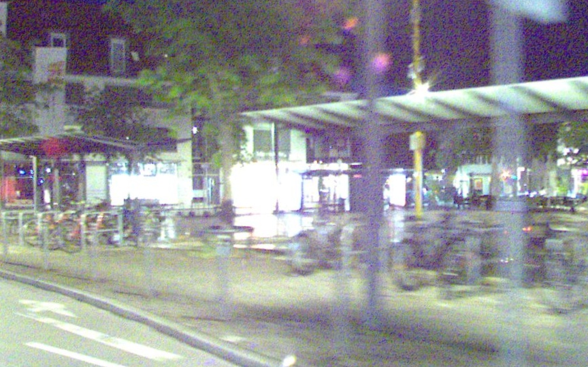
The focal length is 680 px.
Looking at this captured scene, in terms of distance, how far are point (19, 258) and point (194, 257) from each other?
3.99 meters

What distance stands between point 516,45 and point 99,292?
6617mm

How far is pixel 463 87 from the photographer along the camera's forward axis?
26.7 ft

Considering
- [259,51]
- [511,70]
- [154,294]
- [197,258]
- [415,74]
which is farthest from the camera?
[415,74]

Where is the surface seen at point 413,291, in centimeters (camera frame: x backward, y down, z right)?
(-866, 134, 150)

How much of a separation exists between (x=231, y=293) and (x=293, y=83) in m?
5.46

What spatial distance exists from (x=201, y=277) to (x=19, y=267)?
4.27m

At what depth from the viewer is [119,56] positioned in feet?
180

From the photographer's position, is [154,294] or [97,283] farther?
[97,283]

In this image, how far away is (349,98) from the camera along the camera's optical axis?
9.34m

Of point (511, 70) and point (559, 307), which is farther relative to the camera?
point (559, 307)

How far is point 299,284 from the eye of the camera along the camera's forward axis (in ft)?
31.3

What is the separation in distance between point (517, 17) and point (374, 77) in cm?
191

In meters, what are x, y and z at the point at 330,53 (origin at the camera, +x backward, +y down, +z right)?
(-13.31, -2.47, 0.69)

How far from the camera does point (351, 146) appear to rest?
66.3 meters

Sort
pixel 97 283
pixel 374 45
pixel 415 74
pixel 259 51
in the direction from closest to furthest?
1. pixel 374 45
2. pixel 97 283
3. pixel 259 51
4. pixel 415 74

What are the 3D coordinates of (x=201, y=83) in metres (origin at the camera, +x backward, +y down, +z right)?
(-14.31, -2.07, -1.97)

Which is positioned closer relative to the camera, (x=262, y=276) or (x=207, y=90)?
(x=262, y=276)

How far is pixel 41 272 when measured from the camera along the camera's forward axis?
11636mm

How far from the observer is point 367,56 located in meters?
6.63

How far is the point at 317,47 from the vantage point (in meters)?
13.2

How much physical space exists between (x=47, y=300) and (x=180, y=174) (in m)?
47.9

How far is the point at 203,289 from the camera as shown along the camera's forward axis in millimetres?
9270
